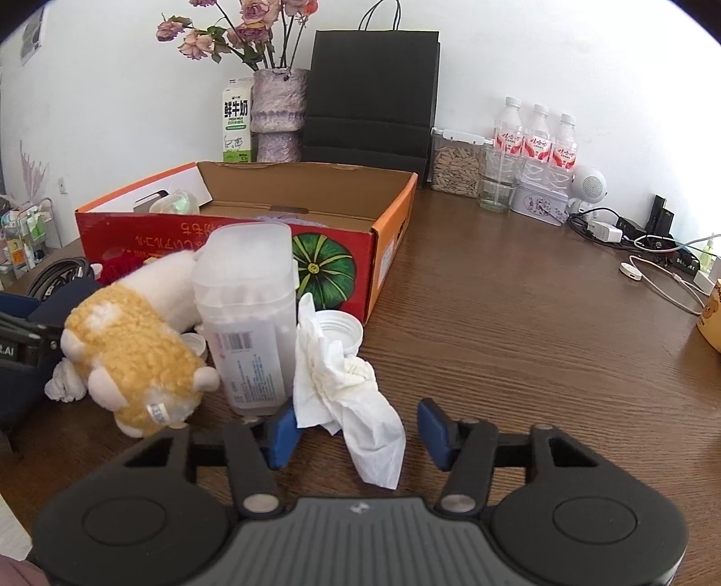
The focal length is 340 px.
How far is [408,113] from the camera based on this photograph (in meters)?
0.53

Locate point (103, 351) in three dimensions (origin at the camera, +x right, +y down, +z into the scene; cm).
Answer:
(-12.4, 1.3, 12.6)

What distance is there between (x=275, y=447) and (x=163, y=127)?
1.10 metres

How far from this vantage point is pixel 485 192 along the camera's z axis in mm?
544

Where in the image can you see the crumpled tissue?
[347, 393]

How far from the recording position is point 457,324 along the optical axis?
0.25 m

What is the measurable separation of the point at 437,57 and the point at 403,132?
0.17 meters

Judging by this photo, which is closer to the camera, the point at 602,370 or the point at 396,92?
the point at 602,370

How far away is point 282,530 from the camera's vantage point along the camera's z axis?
0.05m

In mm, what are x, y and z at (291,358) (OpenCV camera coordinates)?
(-30, 14, 144)

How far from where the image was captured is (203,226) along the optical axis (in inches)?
8.41

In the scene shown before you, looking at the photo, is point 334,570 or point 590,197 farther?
point 590,197

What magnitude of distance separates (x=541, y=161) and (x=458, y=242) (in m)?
0.37

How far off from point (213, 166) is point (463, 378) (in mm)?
445

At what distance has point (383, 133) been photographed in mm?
565

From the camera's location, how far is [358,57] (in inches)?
19.45

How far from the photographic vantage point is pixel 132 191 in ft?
1.04

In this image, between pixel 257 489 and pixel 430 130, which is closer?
pixel 257 489
